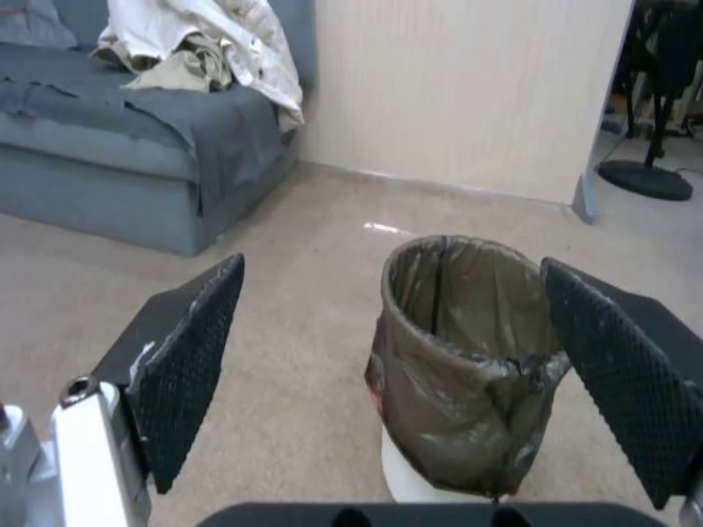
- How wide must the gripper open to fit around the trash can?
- I'd put it at 23.6 centimetres.
